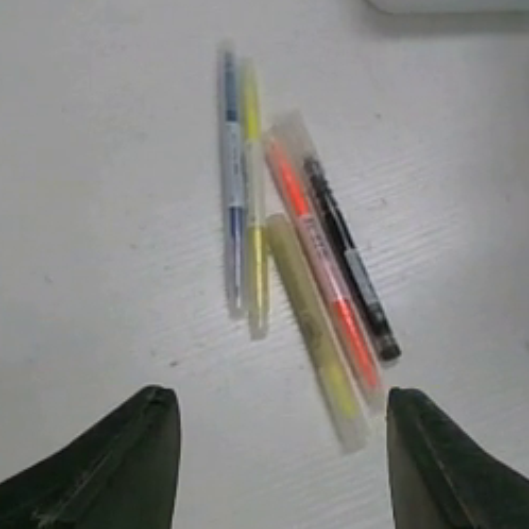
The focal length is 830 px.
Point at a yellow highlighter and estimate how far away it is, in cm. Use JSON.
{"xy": [347, 417], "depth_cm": 38.5}
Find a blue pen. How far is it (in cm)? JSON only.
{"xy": [234, 166], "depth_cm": 41.2}
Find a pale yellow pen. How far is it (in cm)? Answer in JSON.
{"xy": [258, 262], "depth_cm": 39.9}
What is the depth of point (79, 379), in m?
0.374
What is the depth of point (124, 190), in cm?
40.8
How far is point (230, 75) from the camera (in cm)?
43.4
